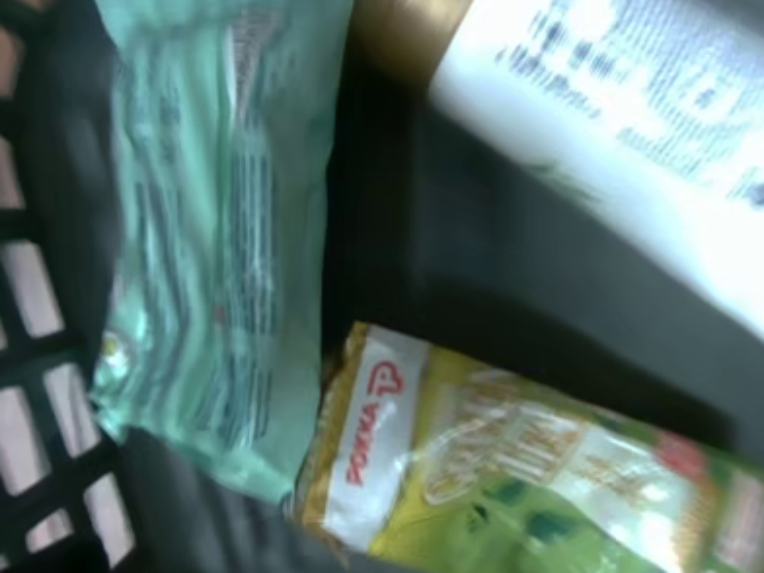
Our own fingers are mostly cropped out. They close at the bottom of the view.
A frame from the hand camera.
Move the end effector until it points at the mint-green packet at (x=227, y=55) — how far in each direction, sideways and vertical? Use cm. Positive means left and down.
(4.7, -6.9)
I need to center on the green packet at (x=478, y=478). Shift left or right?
right
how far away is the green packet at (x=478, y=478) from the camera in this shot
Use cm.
16.4
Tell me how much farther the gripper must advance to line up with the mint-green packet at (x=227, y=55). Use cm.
9.0
